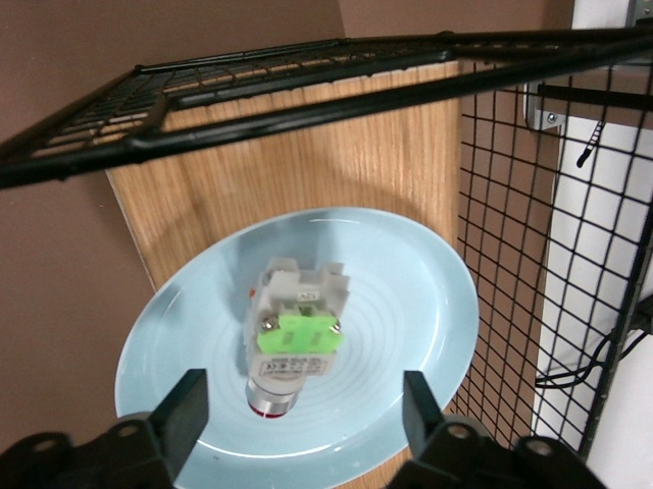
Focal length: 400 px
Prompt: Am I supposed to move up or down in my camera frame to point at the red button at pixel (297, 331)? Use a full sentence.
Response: To face the red button at pixel (297, 331) head-on, the arm should shift in its camera frame up.

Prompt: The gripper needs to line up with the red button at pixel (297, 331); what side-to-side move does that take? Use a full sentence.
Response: The off-center distance of the red button at pixel (297, 331) from the gripper centerline is 0.003 meters to the left.

